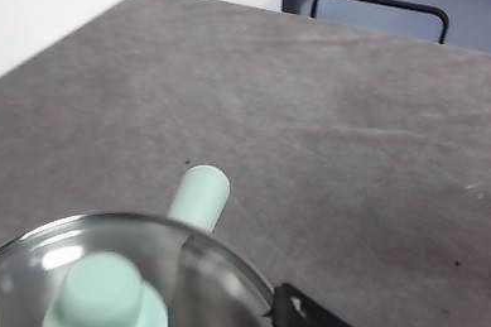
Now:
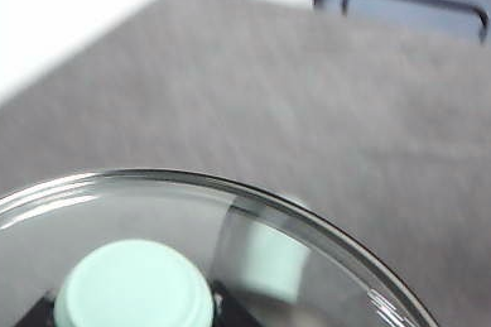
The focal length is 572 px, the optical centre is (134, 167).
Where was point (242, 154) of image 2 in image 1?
[191, 138]
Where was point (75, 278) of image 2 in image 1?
moved
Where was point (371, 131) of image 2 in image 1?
[308, 117]
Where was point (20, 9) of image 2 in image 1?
out of view
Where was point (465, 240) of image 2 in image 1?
[379, 208]
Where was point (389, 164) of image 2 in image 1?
[320, 145]
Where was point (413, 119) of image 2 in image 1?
[346, 106]
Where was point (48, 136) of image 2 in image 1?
[16, 124]
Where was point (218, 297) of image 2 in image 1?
moved
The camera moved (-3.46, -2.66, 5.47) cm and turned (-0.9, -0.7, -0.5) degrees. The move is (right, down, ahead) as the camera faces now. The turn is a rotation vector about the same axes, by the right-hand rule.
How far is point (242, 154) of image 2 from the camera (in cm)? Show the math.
In image 1: (191, 138)
Lens distortion: small
Corrected for the turn = (191, 138) rotated by (0.9, 0.7, 0.5) degrees = (198, 129)
Shift in x = 198 - 242 = -44 px
Pixels from centre = 198 - 134 = 64 px
Depth = (focal length * move right - pixels from centre * move ahead) / shift = (572 * (-3.46) - 64 * 5.47) / (-44) = (-1979.12 - 350.08) / (-44) = -2329.2 / (-44) = 52.9 cm
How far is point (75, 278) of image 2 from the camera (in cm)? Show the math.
In image 1: it moved, so can't triangulate
Depth ~ 11.2 cm
